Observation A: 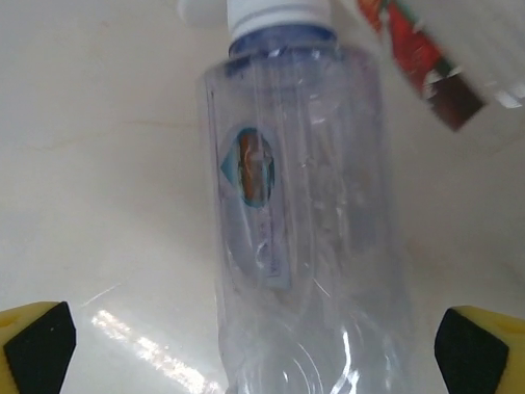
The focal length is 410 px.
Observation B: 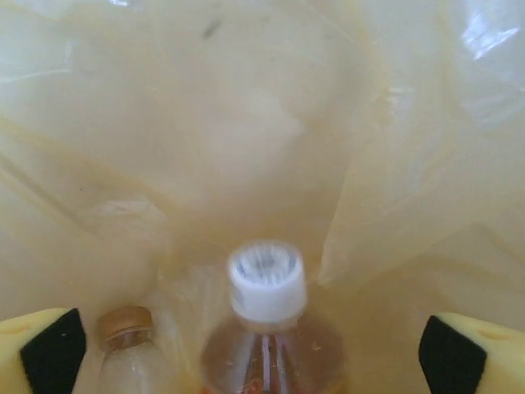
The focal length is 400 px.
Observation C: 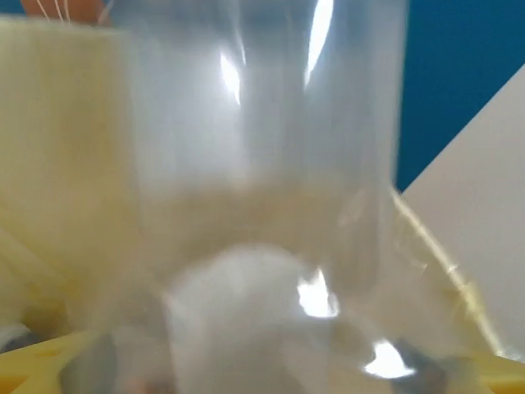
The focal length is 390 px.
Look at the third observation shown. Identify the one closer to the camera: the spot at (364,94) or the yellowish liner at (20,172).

The yellowish liner at (20,172).

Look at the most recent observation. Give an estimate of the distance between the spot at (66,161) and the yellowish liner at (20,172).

Approximately 1.6cm.

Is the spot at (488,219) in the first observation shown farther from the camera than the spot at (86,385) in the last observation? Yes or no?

Yes.

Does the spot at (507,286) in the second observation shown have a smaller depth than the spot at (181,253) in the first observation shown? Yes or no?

No.

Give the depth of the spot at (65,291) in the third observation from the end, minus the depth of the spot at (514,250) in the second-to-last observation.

-9.2cm.

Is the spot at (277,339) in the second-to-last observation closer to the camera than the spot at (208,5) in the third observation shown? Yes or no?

No.

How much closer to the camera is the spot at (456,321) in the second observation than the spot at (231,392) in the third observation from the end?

6.5cm.

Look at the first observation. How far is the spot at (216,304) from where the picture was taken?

Approximately 15.6cm.

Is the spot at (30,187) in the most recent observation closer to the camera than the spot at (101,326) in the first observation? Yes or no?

Yes.

